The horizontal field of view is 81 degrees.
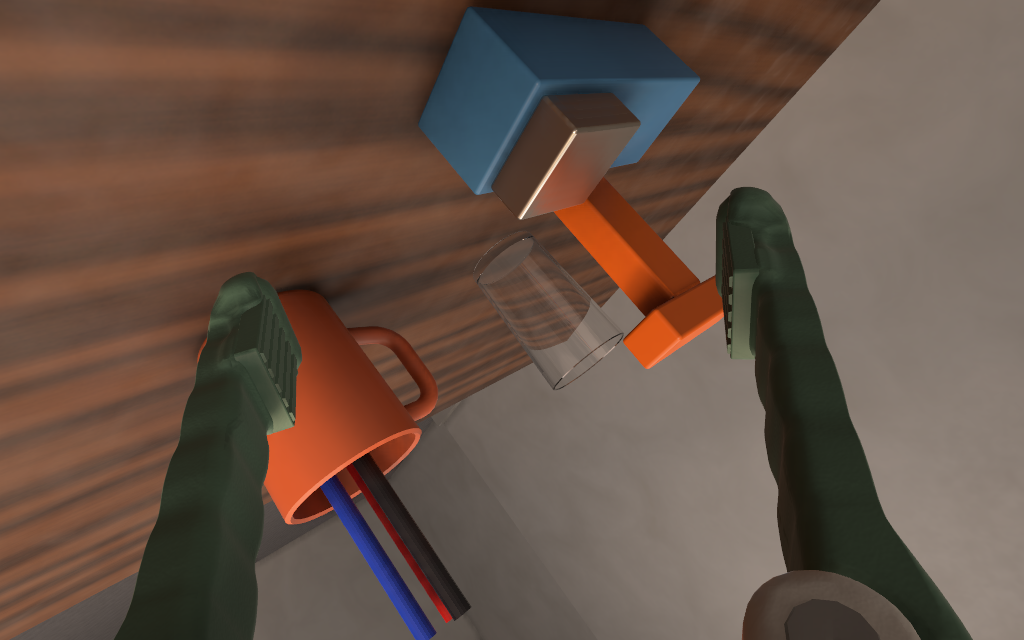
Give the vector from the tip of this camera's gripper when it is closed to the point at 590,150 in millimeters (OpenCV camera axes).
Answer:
(37, -58, 73)

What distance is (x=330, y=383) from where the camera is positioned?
0.962 ft

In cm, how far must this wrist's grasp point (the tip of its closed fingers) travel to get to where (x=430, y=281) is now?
26.1

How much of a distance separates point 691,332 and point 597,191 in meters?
0.089

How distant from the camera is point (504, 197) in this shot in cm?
26.2

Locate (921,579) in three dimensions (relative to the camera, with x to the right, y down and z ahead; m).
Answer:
(0.048, 0.031, 0.071)

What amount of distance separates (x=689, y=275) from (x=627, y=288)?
32 millimetres

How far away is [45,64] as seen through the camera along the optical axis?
0.526 ft

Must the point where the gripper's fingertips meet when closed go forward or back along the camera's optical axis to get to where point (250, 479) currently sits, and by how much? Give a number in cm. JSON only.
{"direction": "back", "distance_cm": 5.3}

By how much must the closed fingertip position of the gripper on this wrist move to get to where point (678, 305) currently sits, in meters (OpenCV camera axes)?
(0.079, 0.006, 0.092)

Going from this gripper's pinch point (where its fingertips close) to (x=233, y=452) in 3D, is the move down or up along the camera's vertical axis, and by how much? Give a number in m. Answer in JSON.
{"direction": "down", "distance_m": 0.038}

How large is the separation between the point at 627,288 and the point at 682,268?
30 mm

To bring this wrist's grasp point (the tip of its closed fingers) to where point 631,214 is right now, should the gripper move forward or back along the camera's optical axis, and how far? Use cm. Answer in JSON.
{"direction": "forward", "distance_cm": 12.9}

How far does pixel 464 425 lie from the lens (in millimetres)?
4008

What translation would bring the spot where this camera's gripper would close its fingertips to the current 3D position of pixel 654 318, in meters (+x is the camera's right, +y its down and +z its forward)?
(0.066, 0.011, 0.084)

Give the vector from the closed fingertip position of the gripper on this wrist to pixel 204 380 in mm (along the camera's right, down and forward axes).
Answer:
(-66, 26, -39)

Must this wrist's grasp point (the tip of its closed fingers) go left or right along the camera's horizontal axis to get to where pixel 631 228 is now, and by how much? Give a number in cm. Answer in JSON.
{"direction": "right", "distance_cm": 6.4}

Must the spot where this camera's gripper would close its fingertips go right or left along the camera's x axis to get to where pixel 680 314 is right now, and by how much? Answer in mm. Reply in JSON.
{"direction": "right", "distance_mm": 79}

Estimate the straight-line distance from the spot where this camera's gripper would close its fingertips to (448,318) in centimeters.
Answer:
34.4

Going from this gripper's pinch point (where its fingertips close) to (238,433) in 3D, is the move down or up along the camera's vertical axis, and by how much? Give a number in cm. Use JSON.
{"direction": "down", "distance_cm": 3.6}
